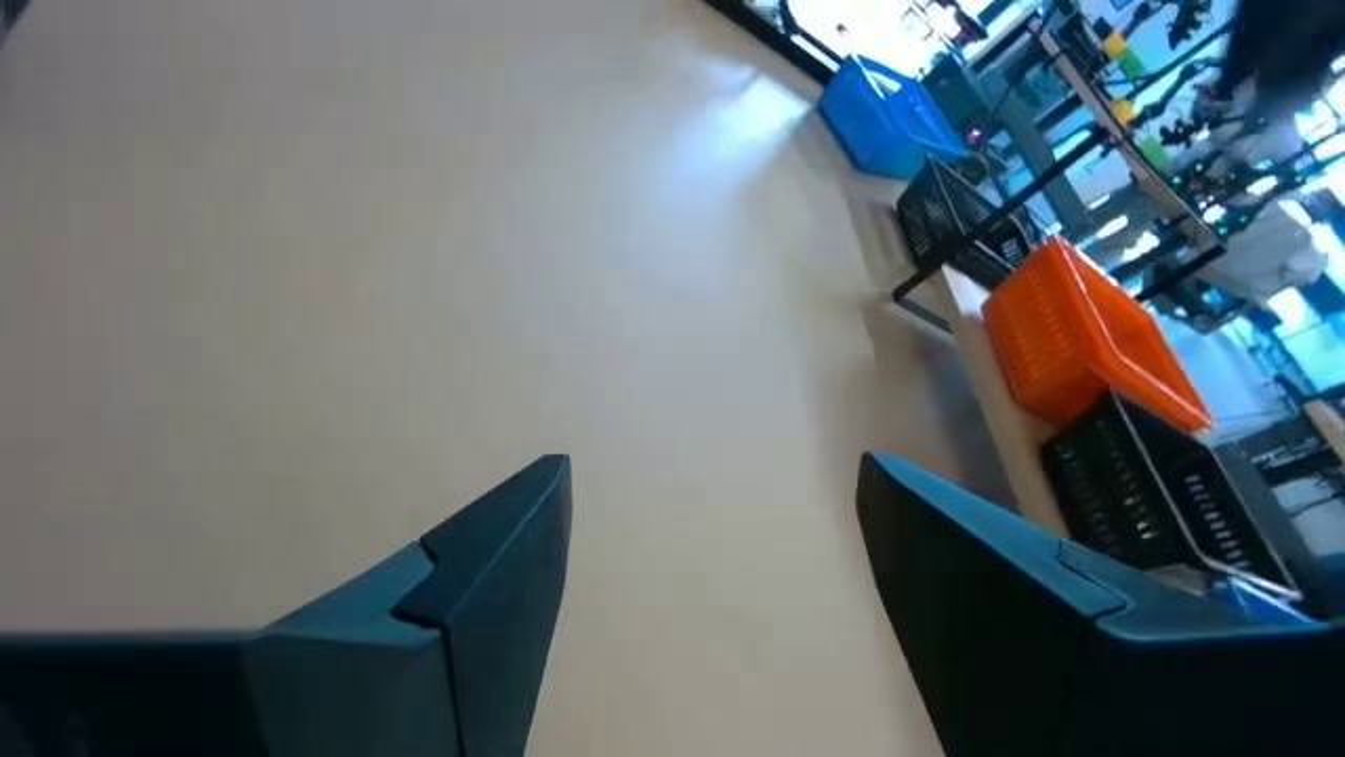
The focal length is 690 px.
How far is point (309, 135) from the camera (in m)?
0.280
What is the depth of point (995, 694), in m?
0.072
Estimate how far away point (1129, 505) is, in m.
0.387
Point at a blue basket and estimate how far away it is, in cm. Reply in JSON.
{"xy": [879, 112], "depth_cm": 63.7}
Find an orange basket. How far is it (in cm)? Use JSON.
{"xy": [1077, 337], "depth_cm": 43.6}
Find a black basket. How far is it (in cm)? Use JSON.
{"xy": [1150, 503], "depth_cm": 37.6}
